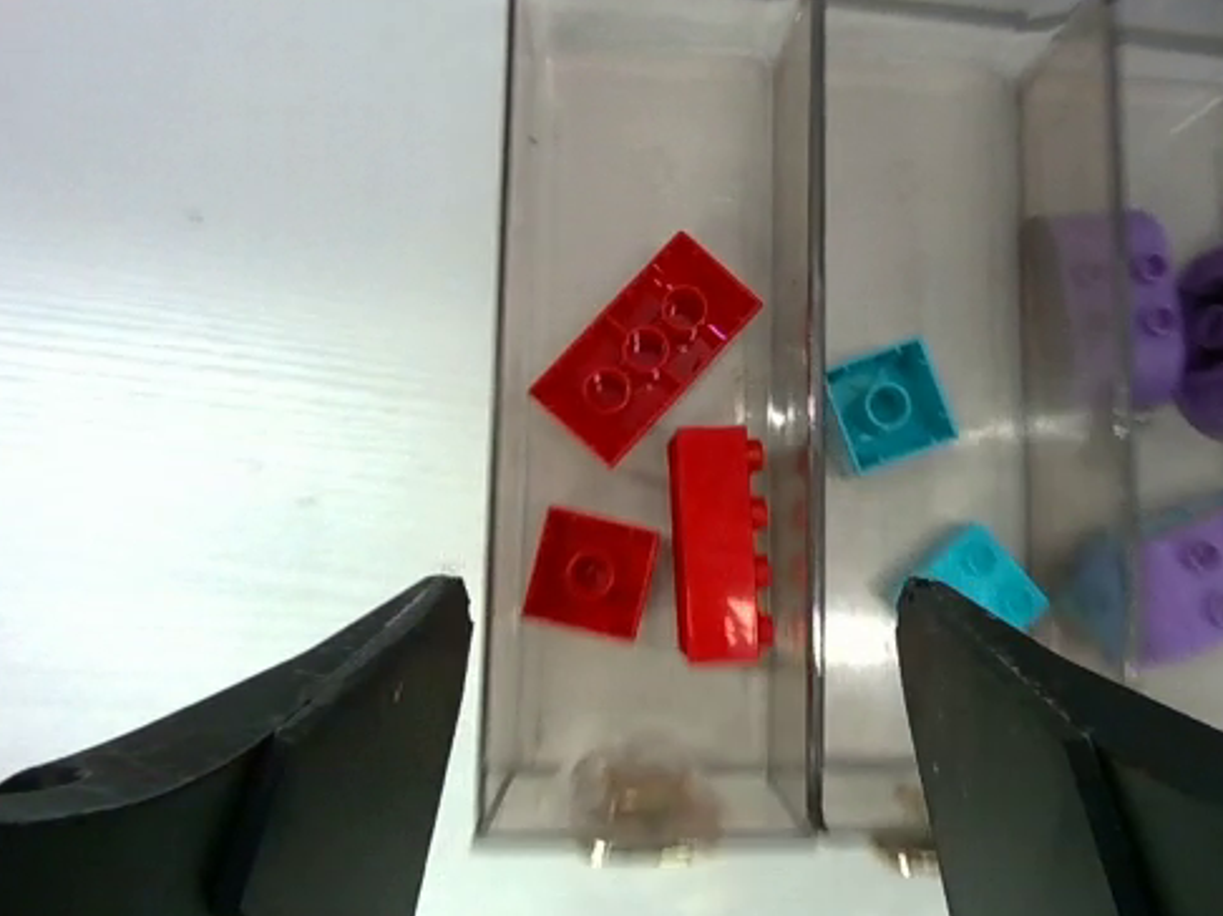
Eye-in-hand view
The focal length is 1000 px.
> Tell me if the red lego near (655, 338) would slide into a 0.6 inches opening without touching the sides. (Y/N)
N
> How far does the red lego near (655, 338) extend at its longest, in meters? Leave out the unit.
0.062
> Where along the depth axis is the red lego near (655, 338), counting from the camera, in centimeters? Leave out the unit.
27.6
